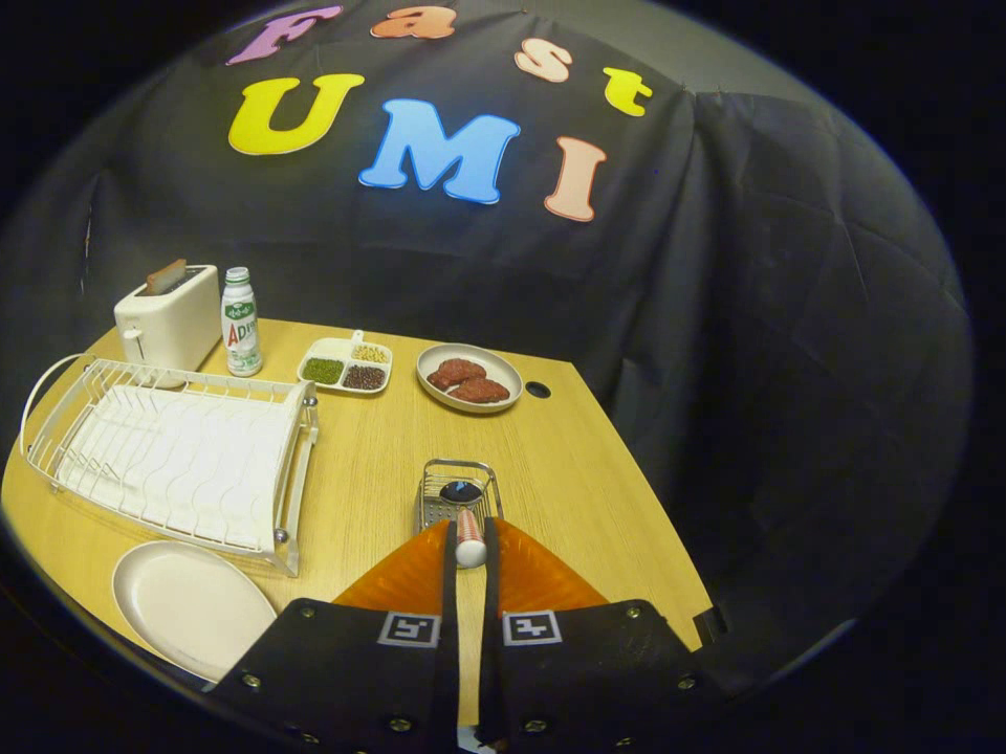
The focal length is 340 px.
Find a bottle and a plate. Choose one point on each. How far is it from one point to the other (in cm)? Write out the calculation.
Bottle: at (238, 296), depth ≈ 39.6 cm
Plate: at (442, 352), depth ≈ 67.9 cm
Gap in the image plane ≈ 28.8 cm
Depth gap = 67.9 - 39.6 = 28.3 cm
Total distance = √(gap in the image plane² + depth gap²) = √(28.8² + 28.3²) = 40.4 cm
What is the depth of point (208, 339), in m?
0.47
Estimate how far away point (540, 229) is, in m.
0.83
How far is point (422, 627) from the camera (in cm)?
6.2
